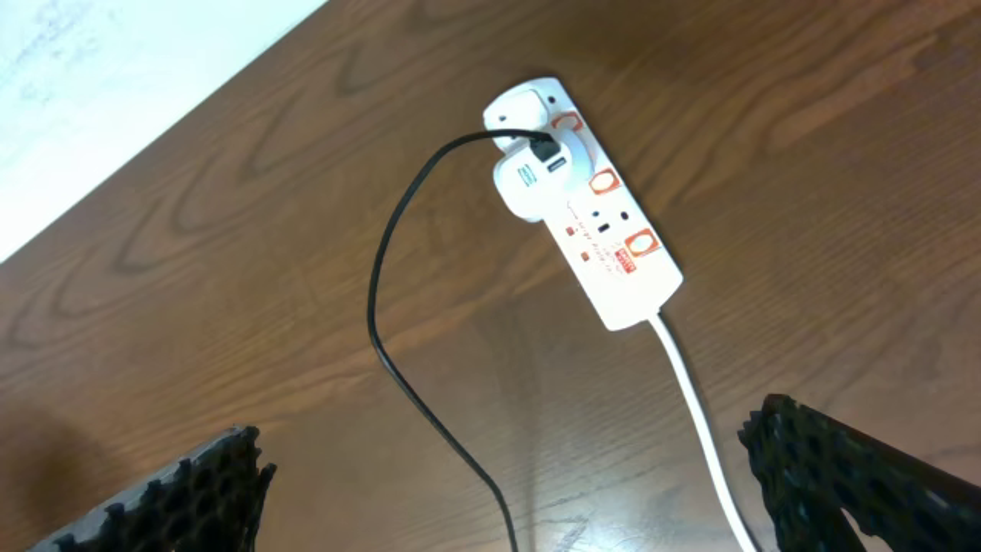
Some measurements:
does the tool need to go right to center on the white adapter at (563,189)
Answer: Yes
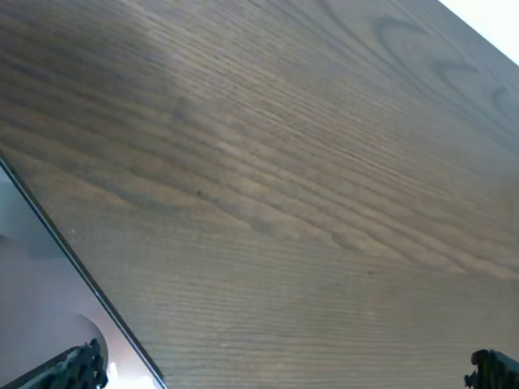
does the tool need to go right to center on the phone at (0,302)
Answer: No
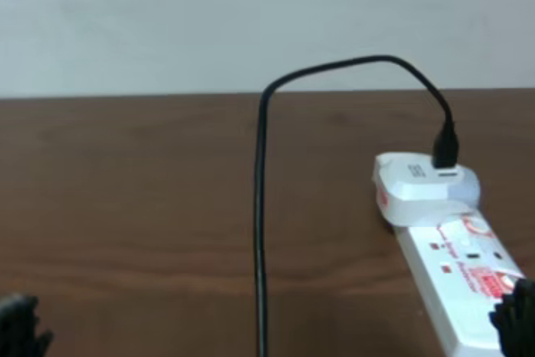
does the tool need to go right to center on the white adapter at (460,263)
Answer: Yes
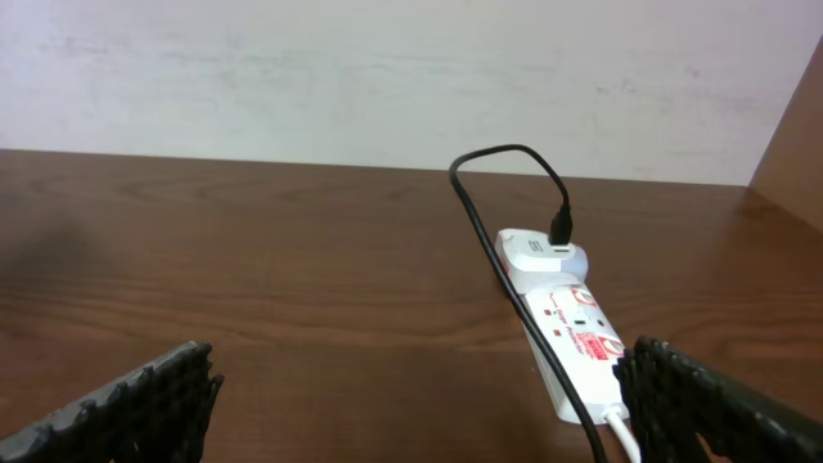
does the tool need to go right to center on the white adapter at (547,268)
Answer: Yes
